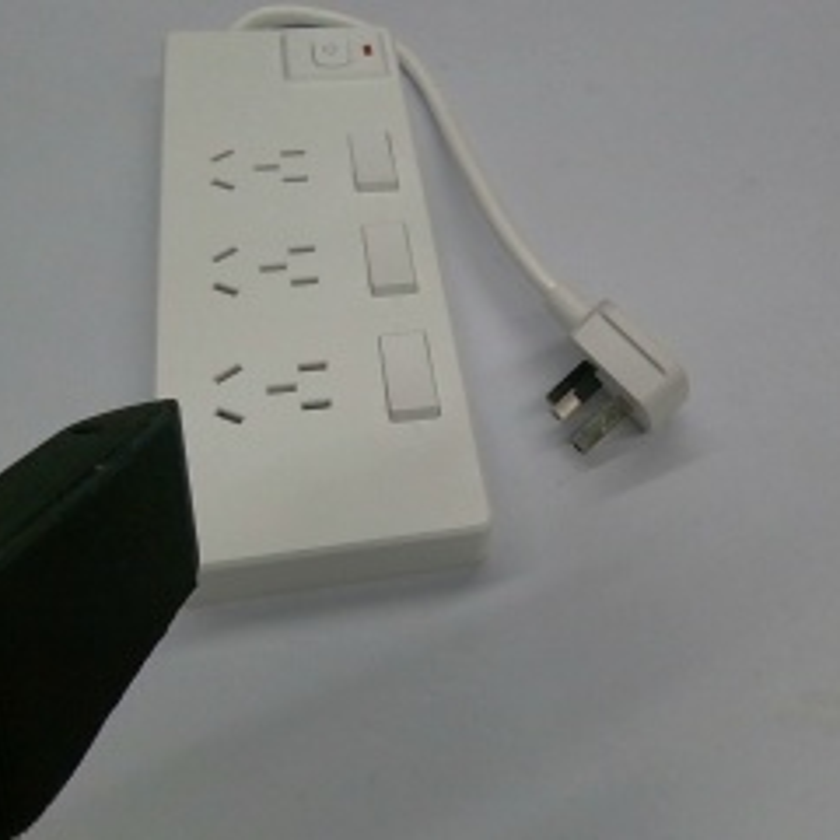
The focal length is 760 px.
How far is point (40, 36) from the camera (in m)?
0.305
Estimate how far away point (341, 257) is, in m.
0.235
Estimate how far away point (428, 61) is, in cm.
32.5
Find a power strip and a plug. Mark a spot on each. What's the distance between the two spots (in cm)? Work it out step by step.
Power strip: at (299, 316), depth ≈ 22.3 cm
Plug: at (624, 376), depth ≈ 21.7 cm
Difference in the image plane ≈ 9.6 cm
Depth difference = 22.3 - 21.7 = 0.6 cm
Distance = √(difference in the image plane² + depth difference²) = √(9.6² + 0.6²) = 9.6 cm
